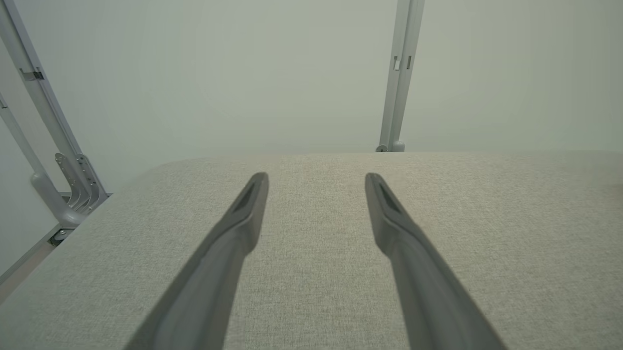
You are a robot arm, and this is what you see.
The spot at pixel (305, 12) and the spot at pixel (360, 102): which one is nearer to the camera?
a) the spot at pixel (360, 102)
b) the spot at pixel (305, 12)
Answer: b
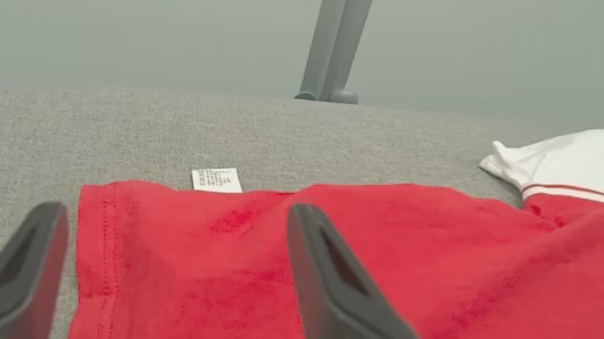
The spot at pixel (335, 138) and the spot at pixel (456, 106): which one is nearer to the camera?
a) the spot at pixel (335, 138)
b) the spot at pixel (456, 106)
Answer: a
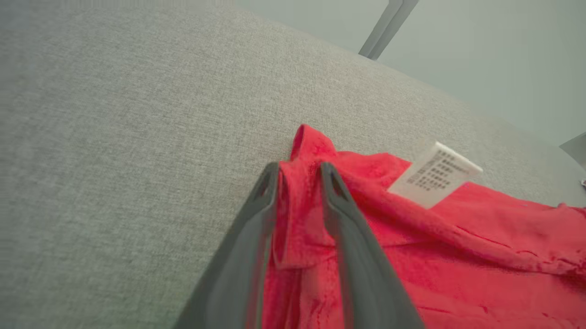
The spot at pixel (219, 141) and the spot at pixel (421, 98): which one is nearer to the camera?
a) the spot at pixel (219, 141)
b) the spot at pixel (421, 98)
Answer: a
